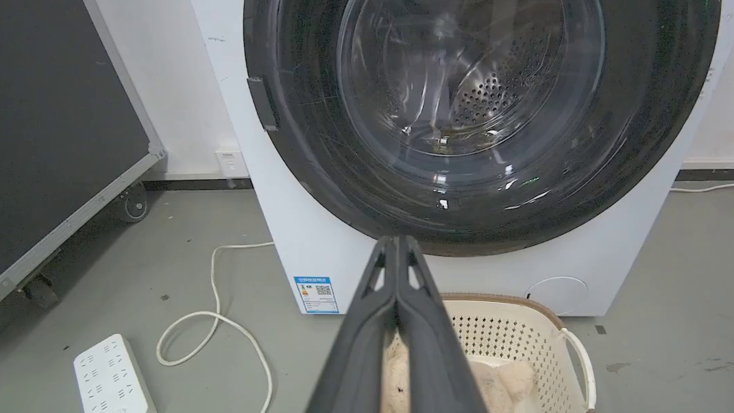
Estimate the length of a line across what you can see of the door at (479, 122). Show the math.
Real size ≈ 48.0 cm
Endpoints: (262, 122), (684, 122)
Size in pixels = 684 - 262 = 422 px
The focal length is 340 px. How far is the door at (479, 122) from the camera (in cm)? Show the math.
Distance = focal length * real size / size in pixels = 340 * 48.0 / 422 = 38.7 cm
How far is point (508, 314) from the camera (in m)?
0.555
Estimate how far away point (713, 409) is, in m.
0.529
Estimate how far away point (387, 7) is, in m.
0.375
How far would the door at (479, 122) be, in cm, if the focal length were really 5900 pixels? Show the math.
Distance = focal length * real size / size in pixels = 5900 * 48.0 / 422 = 671.1 cm
